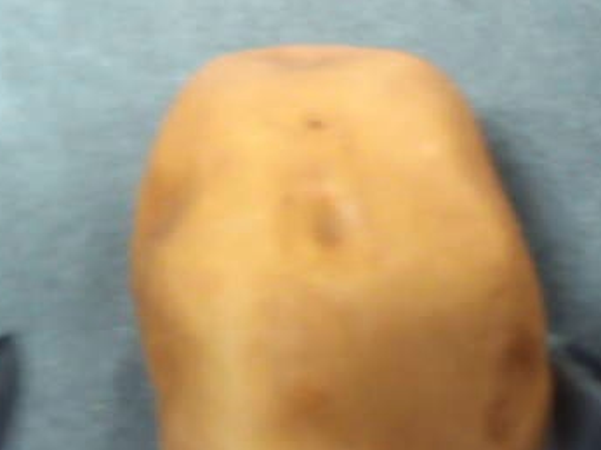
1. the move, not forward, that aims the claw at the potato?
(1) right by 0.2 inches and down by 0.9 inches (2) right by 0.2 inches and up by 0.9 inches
(2) right by 0.2 inches and up by 0.9 inches
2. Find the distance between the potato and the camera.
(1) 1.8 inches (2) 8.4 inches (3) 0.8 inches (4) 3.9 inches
(4) 3.9 inches
